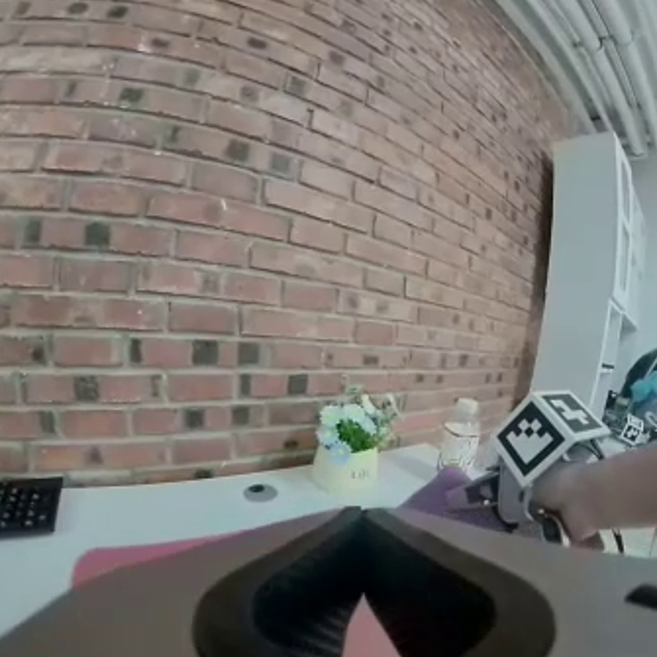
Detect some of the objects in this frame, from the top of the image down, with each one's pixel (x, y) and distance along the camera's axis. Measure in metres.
white shelf cabinet: [597, 240]; 0.846 m
potted flower plant: [352, 432]; 0.481 m
clear plastic bottle: [459, 444]; 0.544 m
purple cloth: [430, 499]; 0.371 m

